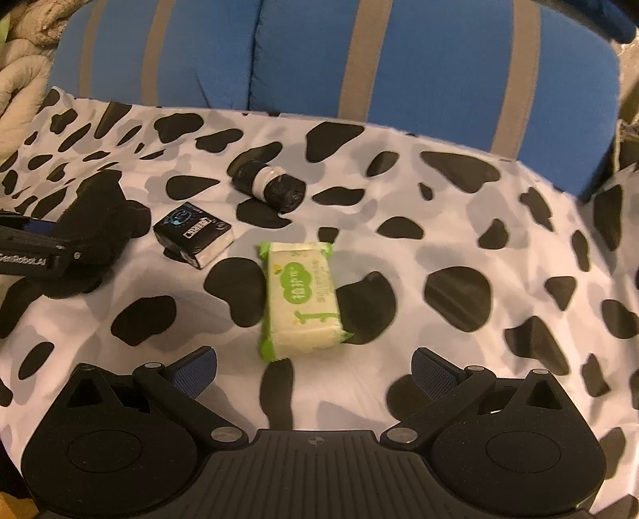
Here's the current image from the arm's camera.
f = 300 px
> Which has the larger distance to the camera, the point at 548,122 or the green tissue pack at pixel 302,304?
The point at 548,122.
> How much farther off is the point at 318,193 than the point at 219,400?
158 millimeters.
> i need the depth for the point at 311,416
184 millimeters.
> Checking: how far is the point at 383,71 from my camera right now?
326 millimeters.
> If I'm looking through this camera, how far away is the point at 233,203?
326 millimeters.
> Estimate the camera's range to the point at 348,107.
374 millimeters.
